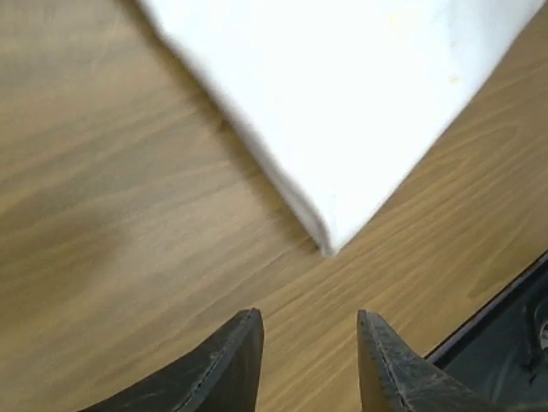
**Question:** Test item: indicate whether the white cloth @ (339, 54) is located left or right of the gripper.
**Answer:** Right

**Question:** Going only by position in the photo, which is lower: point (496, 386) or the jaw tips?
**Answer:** Point (496, 386)

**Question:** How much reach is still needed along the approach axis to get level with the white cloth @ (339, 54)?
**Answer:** Around 5.8 inches

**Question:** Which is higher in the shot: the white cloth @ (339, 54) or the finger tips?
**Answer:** The white cloth @ (339, 54)

